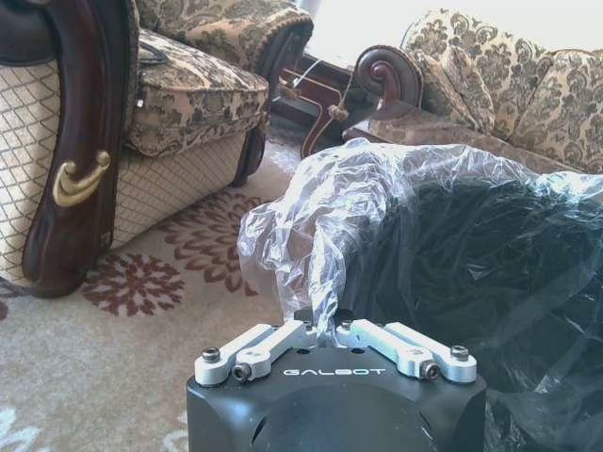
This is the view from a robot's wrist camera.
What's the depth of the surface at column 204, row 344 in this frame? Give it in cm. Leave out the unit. 76.8
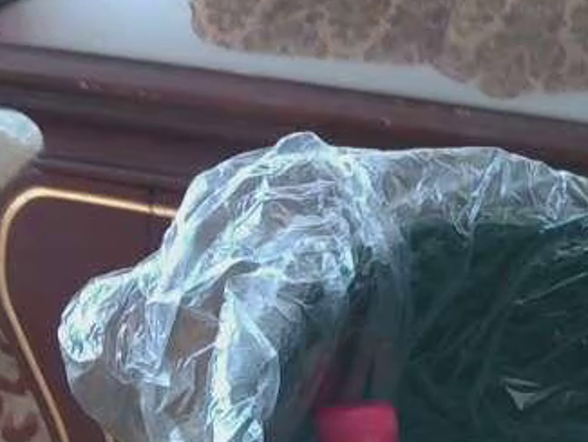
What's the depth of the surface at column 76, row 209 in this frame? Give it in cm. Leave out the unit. 47.1
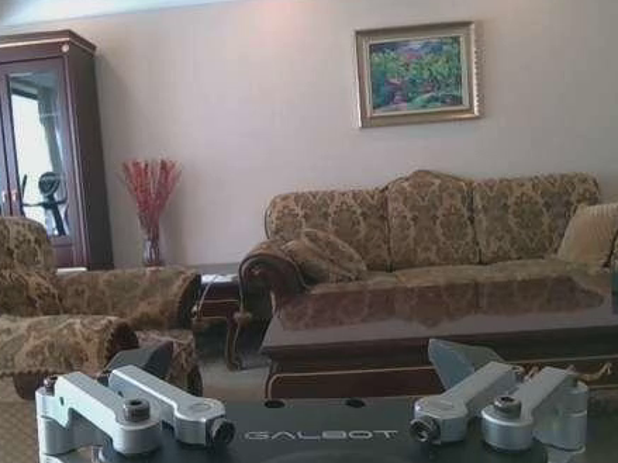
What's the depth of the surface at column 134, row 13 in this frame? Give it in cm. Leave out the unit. 367.8
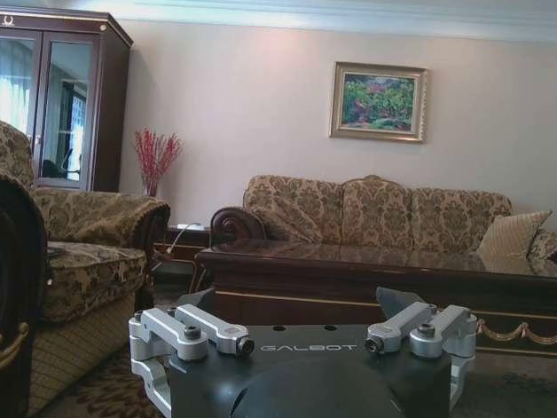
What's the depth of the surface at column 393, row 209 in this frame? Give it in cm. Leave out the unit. 264.9
